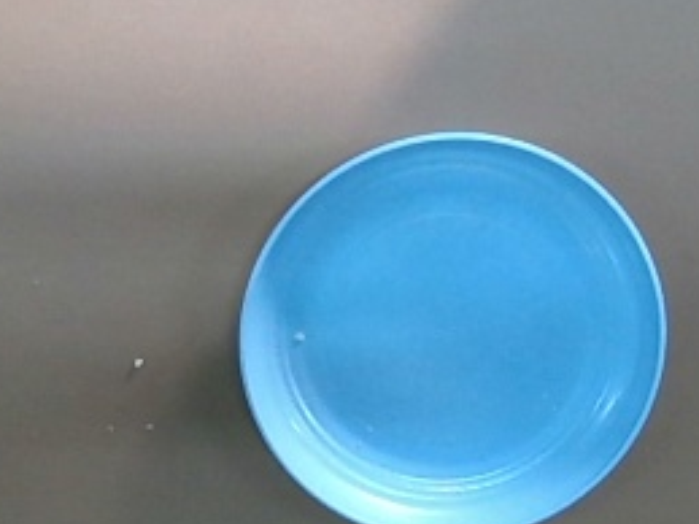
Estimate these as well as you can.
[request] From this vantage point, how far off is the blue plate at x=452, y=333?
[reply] 0.508 m.
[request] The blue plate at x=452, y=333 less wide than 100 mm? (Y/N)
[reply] N.
